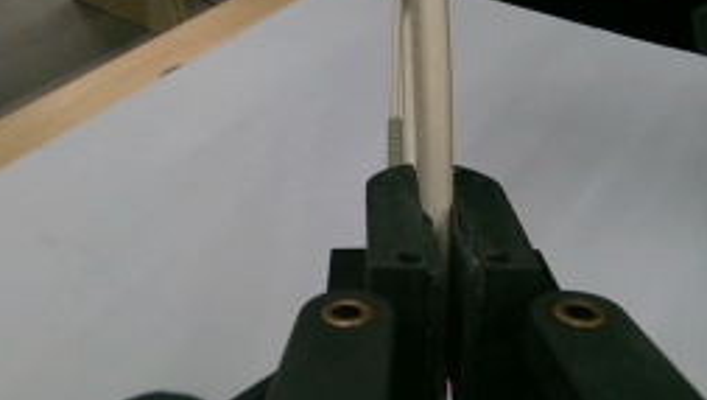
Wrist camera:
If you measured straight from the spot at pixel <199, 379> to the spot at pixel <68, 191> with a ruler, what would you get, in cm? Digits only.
18.8
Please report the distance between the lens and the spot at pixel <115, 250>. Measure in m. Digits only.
0.380
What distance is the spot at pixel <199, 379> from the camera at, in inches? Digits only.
12.3
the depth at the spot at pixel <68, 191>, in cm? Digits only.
42.2
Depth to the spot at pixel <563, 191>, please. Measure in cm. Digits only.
39.5
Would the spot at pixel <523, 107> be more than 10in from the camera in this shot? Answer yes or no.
Yes
